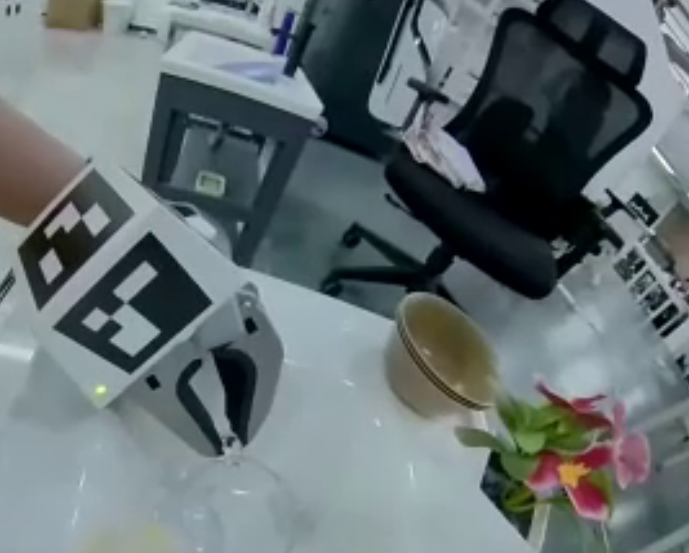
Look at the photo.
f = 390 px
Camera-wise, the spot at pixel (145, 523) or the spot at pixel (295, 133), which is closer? the spot at pixel (145, 523)
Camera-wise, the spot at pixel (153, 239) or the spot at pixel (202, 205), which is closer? the spot at pixel (153, 239)
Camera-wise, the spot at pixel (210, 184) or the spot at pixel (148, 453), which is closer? the spot at pixel (148, 453)
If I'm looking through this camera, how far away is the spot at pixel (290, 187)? approx. 1884 millimeters
